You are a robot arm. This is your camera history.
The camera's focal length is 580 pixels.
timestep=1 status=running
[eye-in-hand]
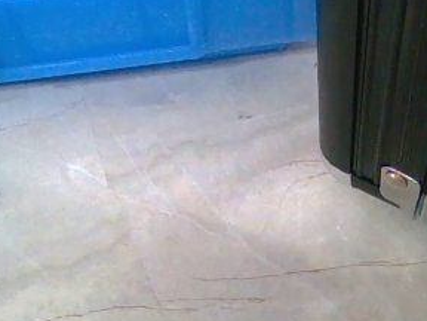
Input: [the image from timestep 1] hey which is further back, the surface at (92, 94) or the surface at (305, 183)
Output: the surface at (92, 94)
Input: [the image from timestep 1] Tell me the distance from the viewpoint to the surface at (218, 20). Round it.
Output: ~0.19 metres
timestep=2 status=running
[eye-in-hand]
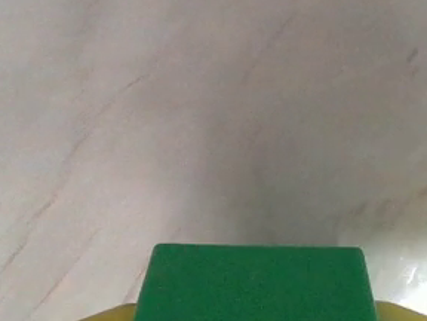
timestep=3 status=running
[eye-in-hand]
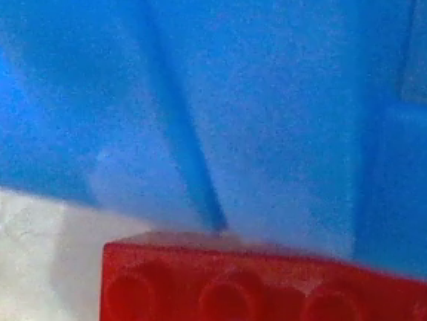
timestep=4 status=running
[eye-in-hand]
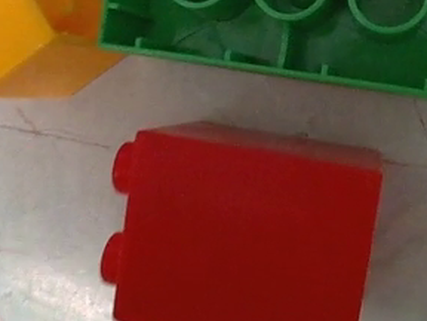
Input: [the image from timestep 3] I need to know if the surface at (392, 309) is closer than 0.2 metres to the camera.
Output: yes
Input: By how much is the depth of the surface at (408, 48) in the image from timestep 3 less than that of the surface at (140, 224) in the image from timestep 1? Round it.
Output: 0.08 metres
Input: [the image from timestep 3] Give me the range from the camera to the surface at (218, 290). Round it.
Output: ~0.09 metres
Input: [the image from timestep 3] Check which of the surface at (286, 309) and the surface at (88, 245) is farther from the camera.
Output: the surface at (88, 245)
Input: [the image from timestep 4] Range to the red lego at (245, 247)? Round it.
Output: ~0.09 metres
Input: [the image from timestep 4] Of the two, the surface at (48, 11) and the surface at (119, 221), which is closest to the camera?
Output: the surface at (48, 11)
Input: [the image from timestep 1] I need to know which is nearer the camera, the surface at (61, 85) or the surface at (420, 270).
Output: the surface at (420, 270)
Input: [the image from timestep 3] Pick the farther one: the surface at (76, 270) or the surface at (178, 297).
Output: the surface at (76, 270)
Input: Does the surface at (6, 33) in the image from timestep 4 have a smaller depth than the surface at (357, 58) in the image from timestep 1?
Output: yes
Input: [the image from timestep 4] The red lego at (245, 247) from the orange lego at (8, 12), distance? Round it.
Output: ~0.05 metres
